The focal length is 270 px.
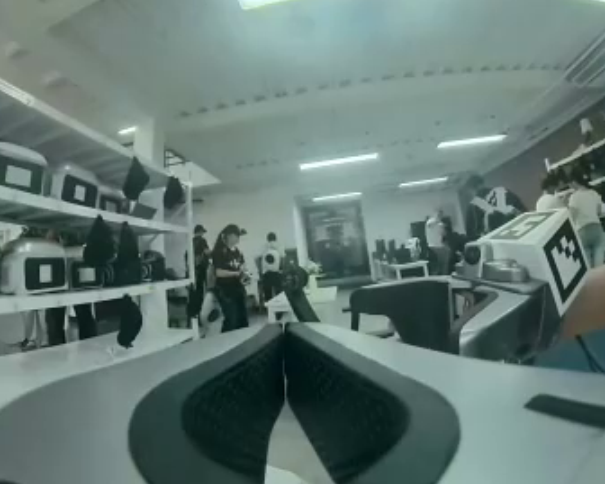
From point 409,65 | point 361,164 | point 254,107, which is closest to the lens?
point 409,65

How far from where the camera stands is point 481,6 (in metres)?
1.541

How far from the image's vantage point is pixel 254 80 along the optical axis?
2378 mm

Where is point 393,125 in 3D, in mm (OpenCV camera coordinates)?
(1399, -1719, 3756)

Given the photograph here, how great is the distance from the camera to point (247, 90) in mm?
2538

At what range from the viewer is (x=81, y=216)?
1.112m

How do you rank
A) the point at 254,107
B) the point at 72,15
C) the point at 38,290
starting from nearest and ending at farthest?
1. the point at 38,290
2. the point at 72,15
3. the point at 254,107

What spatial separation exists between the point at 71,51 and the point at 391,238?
5.812 metres

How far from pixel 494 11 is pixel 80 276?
3.651m

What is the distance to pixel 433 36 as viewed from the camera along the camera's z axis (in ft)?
6.411

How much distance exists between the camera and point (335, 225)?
5689 mm

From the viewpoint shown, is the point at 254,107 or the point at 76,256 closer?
the point at 76,256

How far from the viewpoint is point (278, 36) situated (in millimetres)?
1827

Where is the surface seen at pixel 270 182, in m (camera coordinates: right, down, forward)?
(-0.629, -1.192, 5.335)

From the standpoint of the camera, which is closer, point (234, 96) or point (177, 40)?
point (177, 40)

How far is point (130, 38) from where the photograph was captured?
4.907 feet

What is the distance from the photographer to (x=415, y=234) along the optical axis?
562.6cm

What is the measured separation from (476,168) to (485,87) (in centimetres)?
304.5

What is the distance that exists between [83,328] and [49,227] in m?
0.922

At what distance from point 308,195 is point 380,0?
3.945m

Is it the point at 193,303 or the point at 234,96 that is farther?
the point at 234,96

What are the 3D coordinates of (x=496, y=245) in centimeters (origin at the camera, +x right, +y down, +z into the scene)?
(17.4, 0.8, 22.2)

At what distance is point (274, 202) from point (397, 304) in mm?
5184
